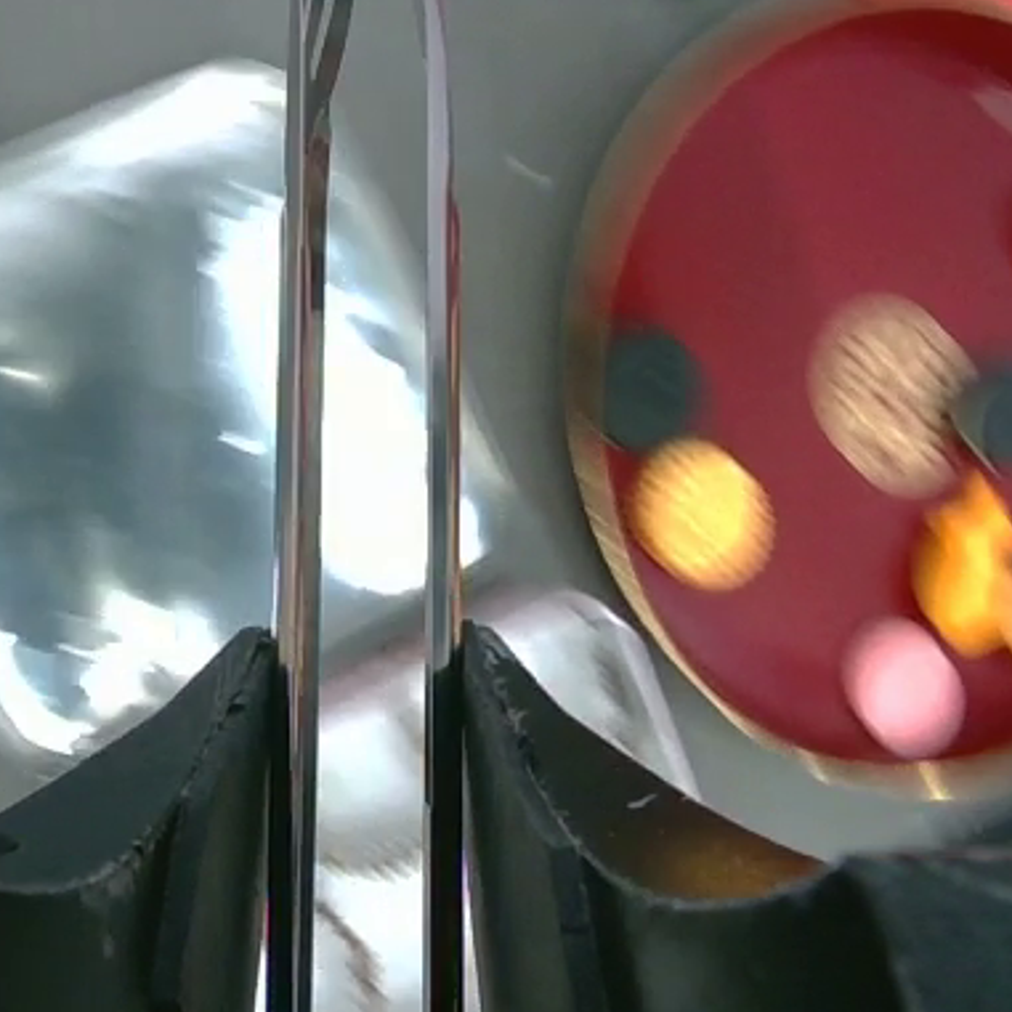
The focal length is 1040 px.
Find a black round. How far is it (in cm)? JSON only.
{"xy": [649, 367], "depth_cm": 37.0}
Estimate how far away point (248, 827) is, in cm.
10.0
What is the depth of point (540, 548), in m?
0.378
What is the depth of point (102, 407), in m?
0.339
